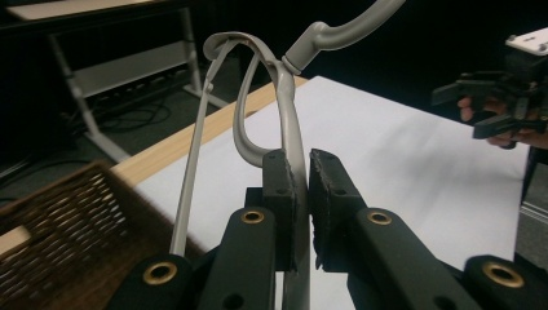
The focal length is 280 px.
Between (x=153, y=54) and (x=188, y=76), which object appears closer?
(x=153, y=54)

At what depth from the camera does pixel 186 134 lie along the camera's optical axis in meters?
0.59

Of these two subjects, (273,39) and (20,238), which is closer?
(20,238)

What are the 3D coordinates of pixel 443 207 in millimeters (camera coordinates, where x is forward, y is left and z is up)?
(442, -269, -83)

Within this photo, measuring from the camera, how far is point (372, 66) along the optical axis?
1.13 metres

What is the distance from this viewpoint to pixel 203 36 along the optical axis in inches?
93.52

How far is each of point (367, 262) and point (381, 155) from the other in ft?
1.67

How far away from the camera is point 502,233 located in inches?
16.01

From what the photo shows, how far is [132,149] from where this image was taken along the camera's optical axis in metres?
1.61

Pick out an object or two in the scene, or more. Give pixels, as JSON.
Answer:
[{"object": "thin bar", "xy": [194, 168]}, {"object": "hanger", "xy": [288, 122]}]

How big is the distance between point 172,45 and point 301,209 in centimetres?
201.1

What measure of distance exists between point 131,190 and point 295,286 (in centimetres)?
26.0

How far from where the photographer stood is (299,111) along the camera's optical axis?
64.8cm

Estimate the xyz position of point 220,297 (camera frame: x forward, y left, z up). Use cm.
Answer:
(4.8, 0.9, -2.4)

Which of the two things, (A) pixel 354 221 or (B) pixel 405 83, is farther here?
(B) pixel 405 83

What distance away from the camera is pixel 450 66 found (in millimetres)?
923

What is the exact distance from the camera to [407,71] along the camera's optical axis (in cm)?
103.2

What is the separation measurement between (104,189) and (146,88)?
2069mm
